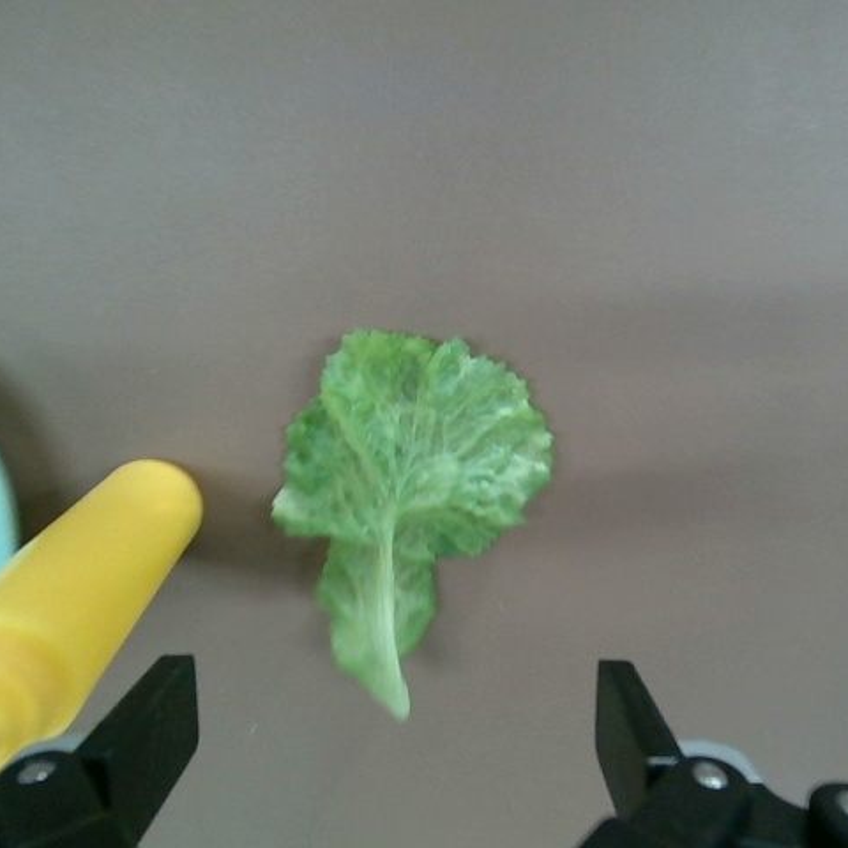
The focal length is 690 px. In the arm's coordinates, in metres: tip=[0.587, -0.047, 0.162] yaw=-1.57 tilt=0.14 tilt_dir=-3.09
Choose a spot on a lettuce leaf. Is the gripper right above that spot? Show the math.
Lettuce leaf: at (421, 446)
Where the gripper would land: (417, 481)
Error right in the image ~ 0.002 m
Error up in the image ~ 0.015 m
Image right, in the arm's axes = (cos(yaw), sin(yaw)) = (cos(-1.57), sin(-1.57)) = (0.001, -1.000)
Image up, in the arm's axes = (-sin(yaw), cos(yaw)) = (1.000, 0.001)
Move = error right * image right + error up * image up = 0.002 * (0.001, -1.000) + 0.015 * (1.000, 0.001) = (0.015, -0.002) m
Goal = tip + move = (0.587, -0.047) + (0.015, -0.002) = (0.602, -0.049) m
Distance to move = sqrt(0.015**2 + (-0.002)**2) = 0.015 m
Lined up (within 0.02 m)? 0.015 < 0.02, so yes
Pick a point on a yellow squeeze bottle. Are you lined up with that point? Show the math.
Yellow squeeze bottle: at (2, 675)
Where the gripper would land: (417, 481)
Error right in the image ~ -0.108 m
Error up in the image ~ -0.009 m
Image right, in the arm's axes = (cos(yaw), sin(yaw)) = (cos(-1.57), sin(-1.57)) = (0.001, -1.000)
Image up, in the arm's axes = (-sin(yaw), cos(yaw)) = (1.000, 0.001)
Move = error right * image right + error up * image up = -0.108 * (0.001, -1.000) + (-0.009) * (1.000, 0.001) = (-0.009, 0.108) m
Goal = tip + move = (0.587, -0.047) + (-0.009, 0.108) = (0.578, 0.061) m
Distance to move = sqrt((-0.009)**2 + 0.108**2) = 0.108 m
Lined up (within 0.02 m)? 0.108 >= 0.02, so no
